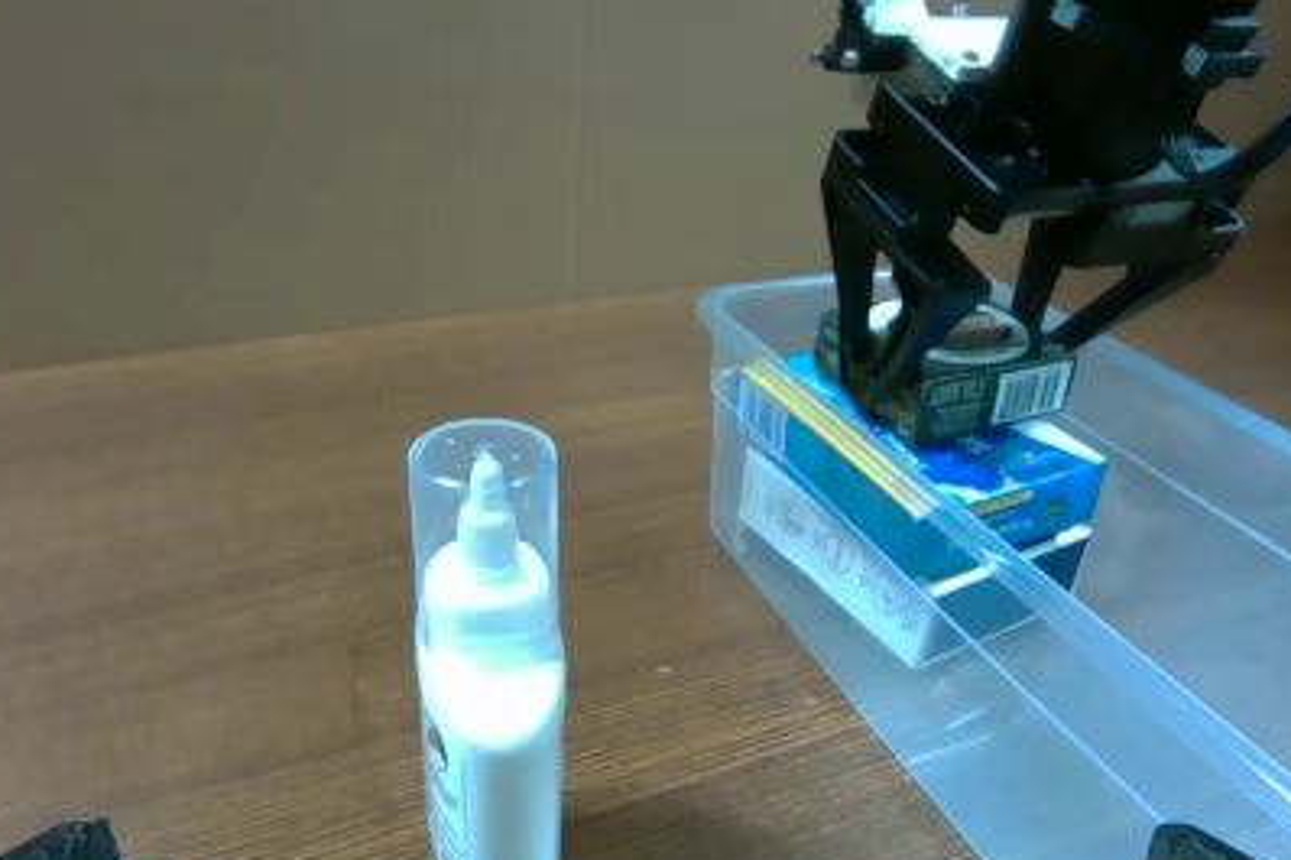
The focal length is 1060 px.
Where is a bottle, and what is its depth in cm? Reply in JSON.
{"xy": [484, 468], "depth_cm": 20.2}
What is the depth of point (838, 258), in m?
0.335
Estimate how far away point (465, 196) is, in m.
0.587
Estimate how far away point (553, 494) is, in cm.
21.0
